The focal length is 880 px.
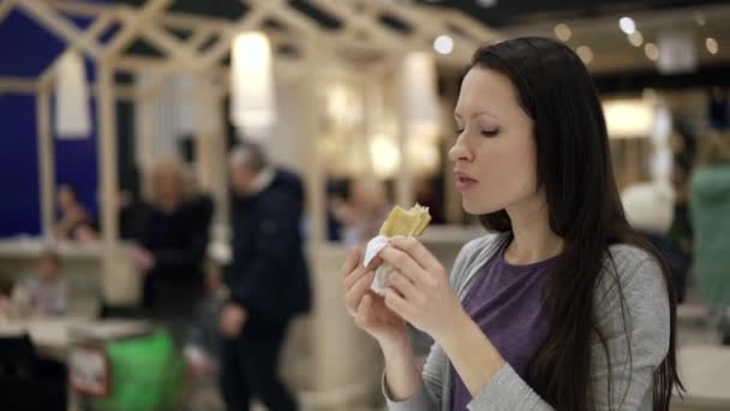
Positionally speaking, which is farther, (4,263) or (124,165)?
(124,165)

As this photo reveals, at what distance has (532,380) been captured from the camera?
1.25 metres

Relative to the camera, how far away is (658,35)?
13.6ft

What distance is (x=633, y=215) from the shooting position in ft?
11.7

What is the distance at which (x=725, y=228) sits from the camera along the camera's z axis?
10.3 ft

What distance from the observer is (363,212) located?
7.49 meters

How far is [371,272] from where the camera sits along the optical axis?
4.40 feet

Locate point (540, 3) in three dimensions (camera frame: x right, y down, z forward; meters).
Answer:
(1.27, -1.46, 6.33)

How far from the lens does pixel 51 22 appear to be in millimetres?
6012

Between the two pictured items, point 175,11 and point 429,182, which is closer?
point 175,11

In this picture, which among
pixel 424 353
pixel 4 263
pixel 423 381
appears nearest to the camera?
pixel 423 381

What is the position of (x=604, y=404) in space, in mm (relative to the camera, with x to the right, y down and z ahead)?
(331, 275, 1216)

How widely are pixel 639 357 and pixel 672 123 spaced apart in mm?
4604

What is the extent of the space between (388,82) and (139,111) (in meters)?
3.08

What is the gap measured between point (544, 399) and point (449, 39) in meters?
5.31

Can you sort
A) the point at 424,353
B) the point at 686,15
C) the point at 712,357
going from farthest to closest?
the point at 686,15
the point at 424,353
the point at 712,357

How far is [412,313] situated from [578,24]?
431 centimetres

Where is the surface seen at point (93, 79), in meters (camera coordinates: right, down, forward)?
(-2.68, -1.24, 8.66)

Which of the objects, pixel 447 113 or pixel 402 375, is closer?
pixel 402 375

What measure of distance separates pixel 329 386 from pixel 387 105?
571 centimetres

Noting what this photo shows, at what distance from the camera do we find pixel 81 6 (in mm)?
6875

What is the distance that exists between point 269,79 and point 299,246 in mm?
1230

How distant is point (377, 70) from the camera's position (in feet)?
31.6
